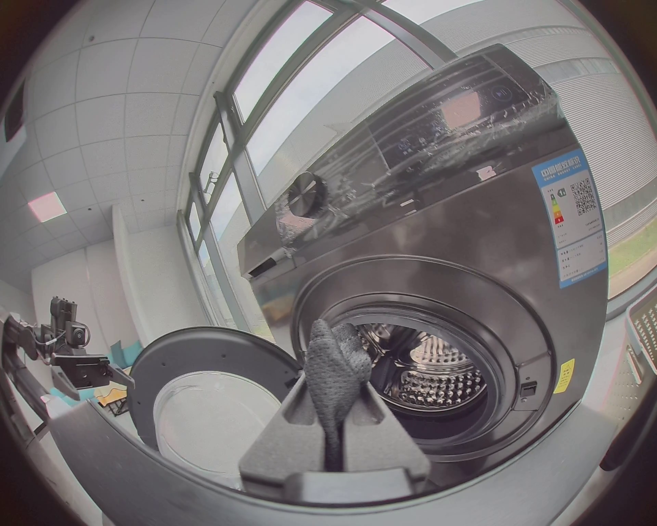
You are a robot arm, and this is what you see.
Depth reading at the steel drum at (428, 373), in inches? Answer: 17.6in
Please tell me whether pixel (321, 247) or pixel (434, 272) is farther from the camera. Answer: pixel (321, 247)
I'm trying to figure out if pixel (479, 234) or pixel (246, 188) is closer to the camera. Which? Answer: pixel (479, 234)
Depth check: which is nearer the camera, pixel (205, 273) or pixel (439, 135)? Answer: pixel (439, 135)
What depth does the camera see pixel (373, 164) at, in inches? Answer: 6.5in
